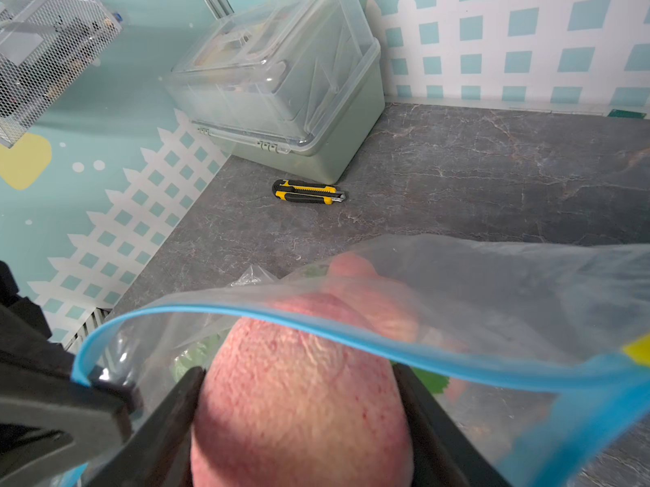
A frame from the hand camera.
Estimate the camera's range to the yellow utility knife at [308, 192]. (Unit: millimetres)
499mm.
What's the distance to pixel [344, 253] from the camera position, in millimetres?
419mm.
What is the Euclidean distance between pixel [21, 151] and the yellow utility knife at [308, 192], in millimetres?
547mm.
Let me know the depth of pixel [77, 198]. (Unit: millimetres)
541mm.
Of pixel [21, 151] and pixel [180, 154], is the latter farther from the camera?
Yes.
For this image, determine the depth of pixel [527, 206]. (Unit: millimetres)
353mm.
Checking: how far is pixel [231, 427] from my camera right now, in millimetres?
69mm.
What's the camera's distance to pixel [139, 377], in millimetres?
92mm.
